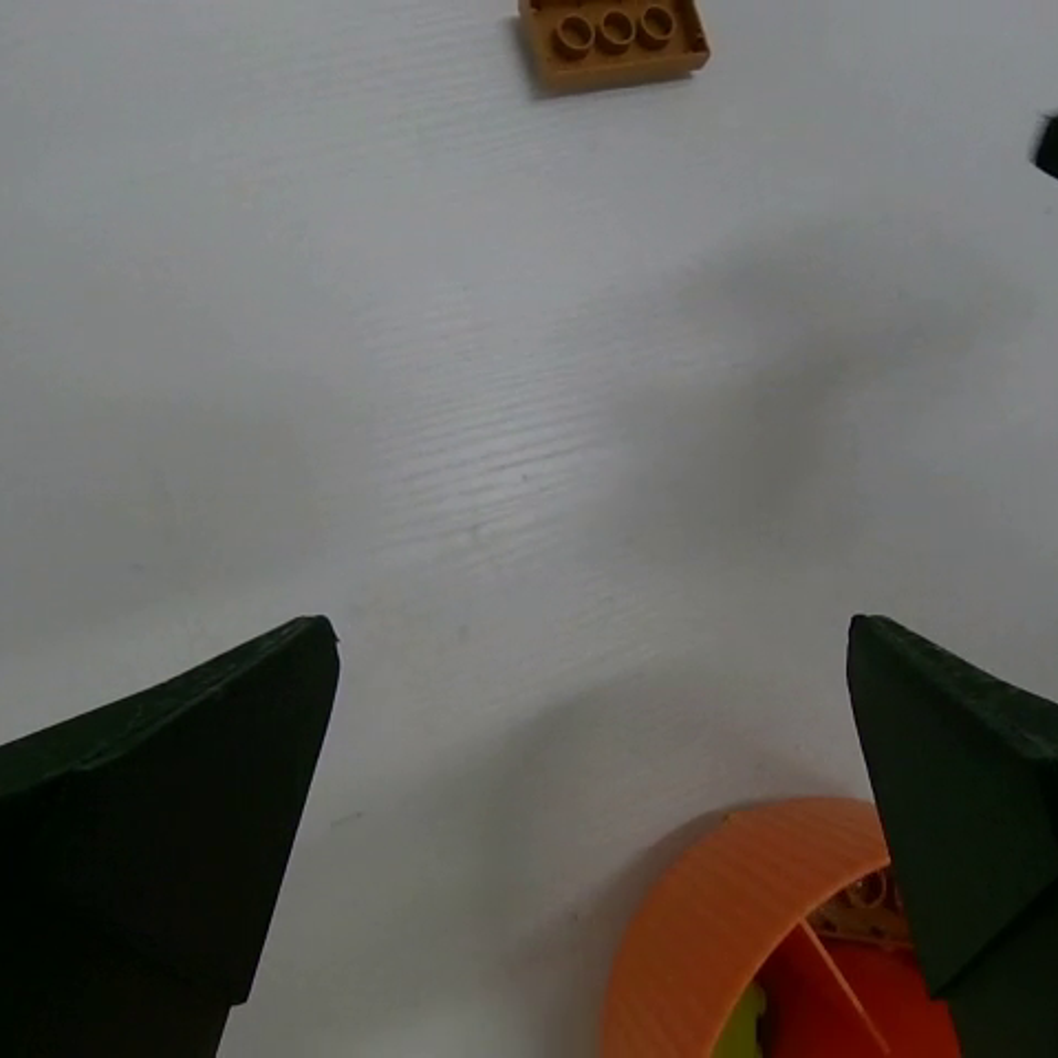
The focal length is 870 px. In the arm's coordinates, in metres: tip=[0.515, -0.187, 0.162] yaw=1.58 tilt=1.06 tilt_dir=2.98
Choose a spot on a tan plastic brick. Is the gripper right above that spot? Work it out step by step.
Tan plastic brick: pixel (585, 42)
Spot straight below the gripper: (480, 651)
Gap right in the image: about 0.031 m
Gap up in the image: about 0.214 m
Image right, in the arm's axes = (cos(yaw), sin(yaw)) = (cos(1.58), sin(1.58)) = (-0.009, 1.000)
Image up, in the arm's axes = (-sin(yaw), cos(yaw)) = (-1.000, -0.009)
Move = gap right * image right + gap up * image up = 0.031 * (-0.009, 1.000) + 0.214 * (-1.000, -0.009) = (-0.214, 0.029) m
Target = tip + move = (0.515, -0.187) + (-0.214, 0.029) = (0.301, -0.158) m
Length of the move = sqrt((-0.214)^2 + 0.029^2) = 0.216 m
Lined up (within 0.02 m)? 0.216 >= 0.02, so no
